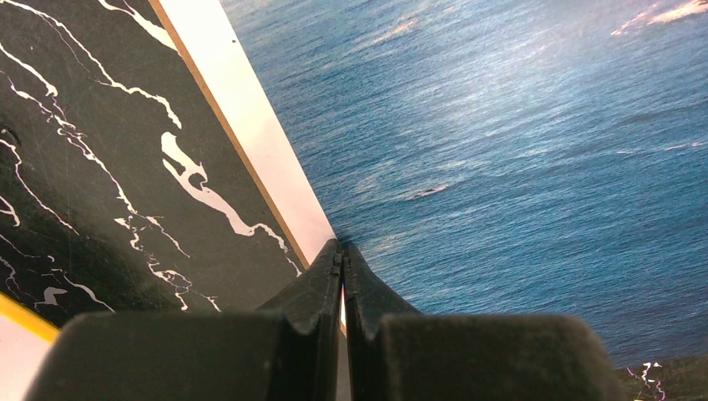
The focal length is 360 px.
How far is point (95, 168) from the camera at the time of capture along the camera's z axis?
0.460 feet

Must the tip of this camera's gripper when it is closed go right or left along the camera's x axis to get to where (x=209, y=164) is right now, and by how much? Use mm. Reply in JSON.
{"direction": "left", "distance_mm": 51}

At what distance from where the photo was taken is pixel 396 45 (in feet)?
0.367

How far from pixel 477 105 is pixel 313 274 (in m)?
0.077

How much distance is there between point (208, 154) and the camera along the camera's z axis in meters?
0.136

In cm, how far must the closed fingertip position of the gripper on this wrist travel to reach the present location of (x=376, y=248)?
1.5

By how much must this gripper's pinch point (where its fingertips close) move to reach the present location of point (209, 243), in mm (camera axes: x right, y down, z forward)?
(-58, -1, 8)

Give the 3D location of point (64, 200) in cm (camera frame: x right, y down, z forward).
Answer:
(-11.7, -0.2, 14.8)

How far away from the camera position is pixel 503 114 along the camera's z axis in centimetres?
12.1

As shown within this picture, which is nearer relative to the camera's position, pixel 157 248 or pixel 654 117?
pixel 654 117

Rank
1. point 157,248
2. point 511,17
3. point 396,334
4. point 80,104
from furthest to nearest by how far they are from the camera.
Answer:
point 157,248, point 80,104, point 511,17, point 396,334

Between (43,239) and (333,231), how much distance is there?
13.0cm

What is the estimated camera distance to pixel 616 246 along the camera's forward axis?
0.481 feet

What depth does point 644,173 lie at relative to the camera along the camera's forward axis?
130 mm

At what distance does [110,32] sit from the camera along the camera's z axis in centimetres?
11.5

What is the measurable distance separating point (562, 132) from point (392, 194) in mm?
62

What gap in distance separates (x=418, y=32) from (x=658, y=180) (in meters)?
0.105

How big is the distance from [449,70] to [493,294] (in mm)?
101

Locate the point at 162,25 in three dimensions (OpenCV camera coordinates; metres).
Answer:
(-0.059, -0.057, 0.113)

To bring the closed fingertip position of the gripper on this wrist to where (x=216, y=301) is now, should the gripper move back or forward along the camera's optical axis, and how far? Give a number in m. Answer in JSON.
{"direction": "forward", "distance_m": 0.025}

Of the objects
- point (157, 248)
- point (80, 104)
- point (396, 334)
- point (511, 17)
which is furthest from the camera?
point (157, 248)

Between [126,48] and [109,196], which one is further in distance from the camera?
[109,196]

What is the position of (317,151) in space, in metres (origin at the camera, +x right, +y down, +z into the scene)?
(-0.011, -0.019, 0.131)

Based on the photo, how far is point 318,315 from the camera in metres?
0.073

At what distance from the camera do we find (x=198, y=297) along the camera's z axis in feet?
0.571

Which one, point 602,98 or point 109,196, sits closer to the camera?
point 602,98

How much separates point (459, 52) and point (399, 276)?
0.093 metres
